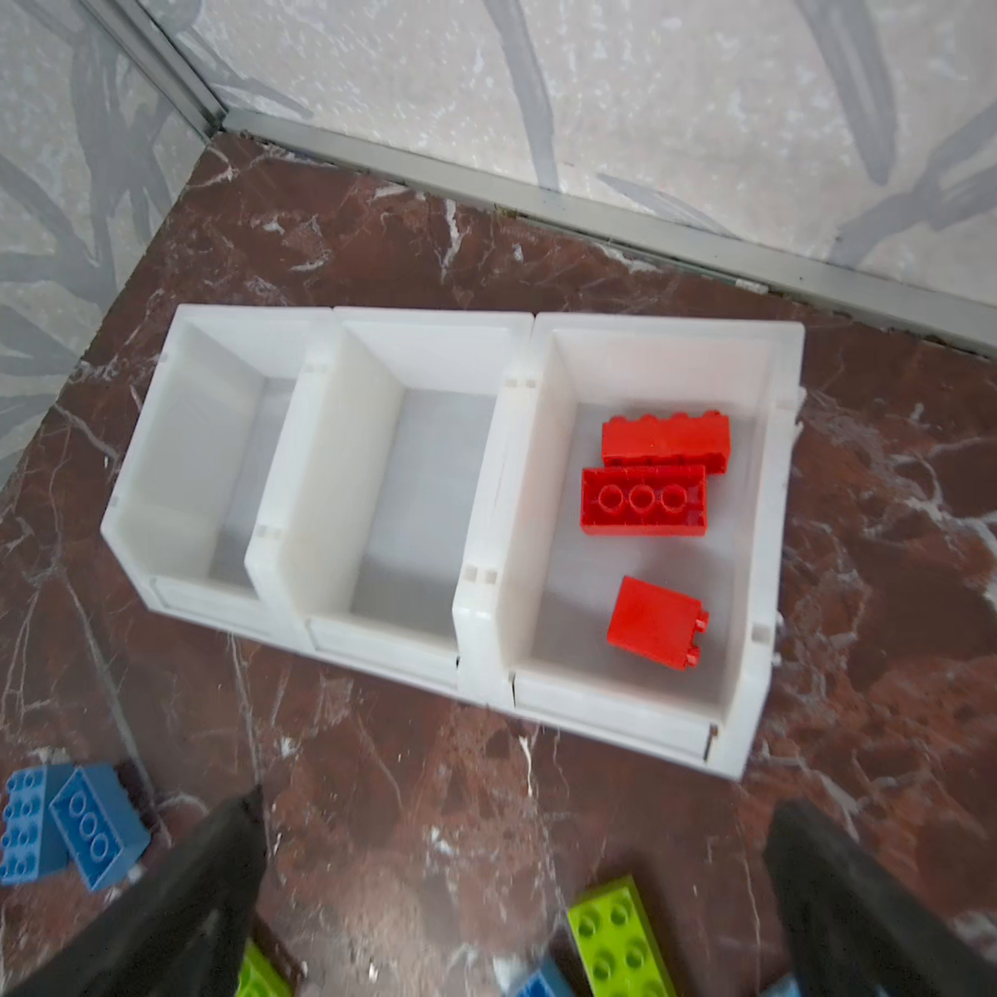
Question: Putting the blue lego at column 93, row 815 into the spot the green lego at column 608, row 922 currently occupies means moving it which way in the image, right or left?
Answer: right

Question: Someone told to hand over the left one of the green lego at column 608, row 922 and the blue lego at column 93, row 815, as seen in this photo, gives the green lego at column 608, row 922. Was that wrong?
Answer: yes

